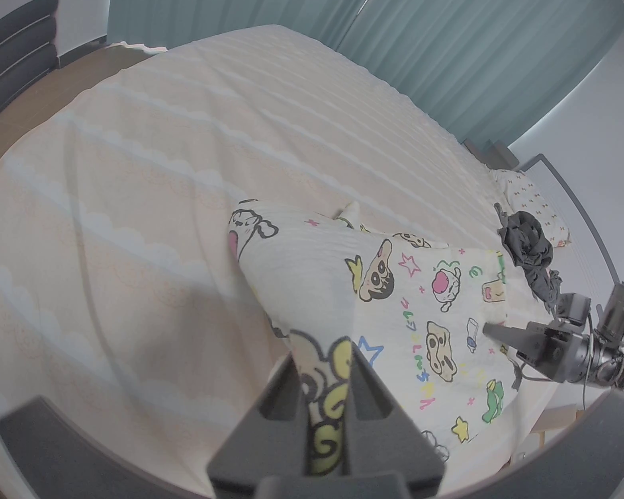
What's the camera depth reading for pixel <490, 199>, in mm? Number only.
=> 670
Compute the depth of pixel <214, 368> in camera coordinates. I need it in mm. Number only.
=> 109
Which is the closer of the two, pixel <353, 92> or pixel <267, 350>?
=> pixel <267, 350>
